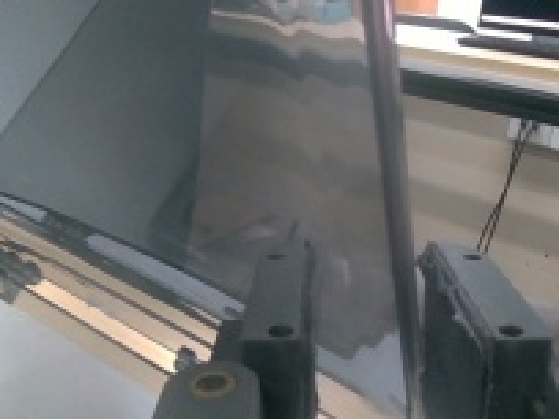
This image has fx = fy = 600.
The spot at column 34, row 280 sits 0.7 feet from the camera.
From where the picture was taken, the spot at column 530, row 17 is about 4.9 feet away.
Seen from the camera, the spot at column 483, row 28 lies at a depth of 5.1 feet.
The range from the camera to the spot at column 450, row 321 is 0.3 feet.
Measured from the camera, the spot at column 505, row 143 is 4.0 feet away.
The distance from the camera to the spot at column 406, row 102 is 4.4 feet.
